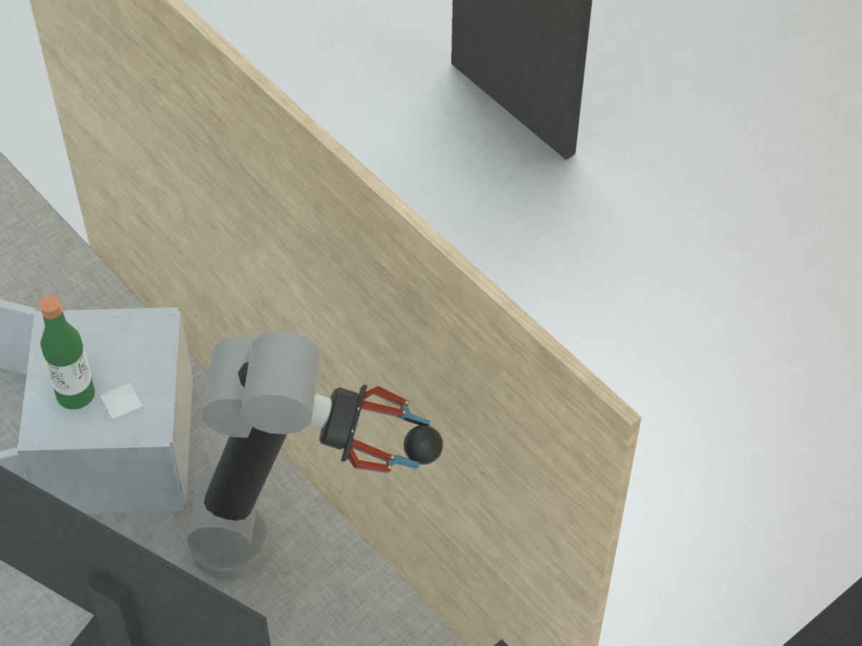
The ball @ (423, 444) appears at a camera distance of 2.42m.
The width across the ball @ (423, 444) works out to 0.05m.
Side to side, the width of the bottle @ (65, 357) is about 0.06m.
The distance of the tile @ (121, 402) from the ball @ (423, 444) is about 0.52m.
